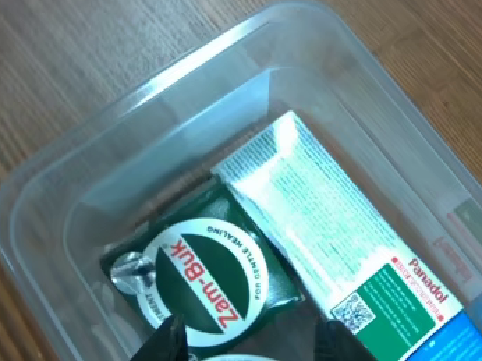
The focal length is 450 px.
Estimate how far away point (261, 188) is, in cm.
21.0
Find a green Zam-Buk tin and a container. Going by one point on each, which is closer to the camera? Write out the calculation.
Green Zam-Buk tin: at (195, 269), depth ~ 19.0 cm
Container: at (289, 62), depth ~ 26.0 cm
Depths: 19.0 < 26.0
Closer: green Zam-Buk tin
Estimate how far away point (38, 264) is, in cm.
22.9
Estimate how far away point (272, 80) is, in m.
0.26
